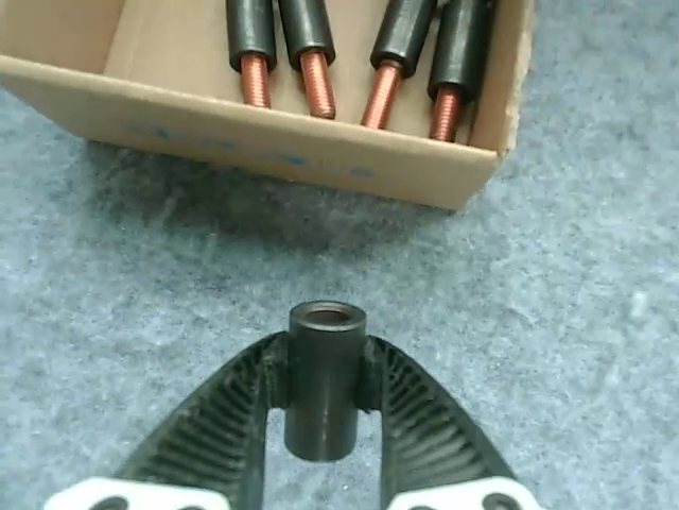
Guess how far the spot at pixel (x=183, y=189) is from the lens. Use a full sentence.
In camera coordinates, the spot at pixel (x=183, y=189) has a depth of 7.3 inches.
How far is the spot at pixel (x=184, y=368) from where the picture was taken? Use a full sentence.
Measured from the camera, the spot at pixel (x=184, y=368) is 6.9 inches away.
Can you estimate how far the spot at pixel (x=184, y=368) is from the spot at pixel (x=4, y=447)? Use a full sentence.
The straight-line distance between the spot at pixel (x=4, y=447) and the spot at pixel (x=184, y=368) is 2.8 inches.
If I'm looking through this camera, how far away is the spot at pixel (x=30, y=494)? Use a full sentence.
Along the camera's viewing axis, the spot at pixel (x=30, y=494) is 6.6 inches out.
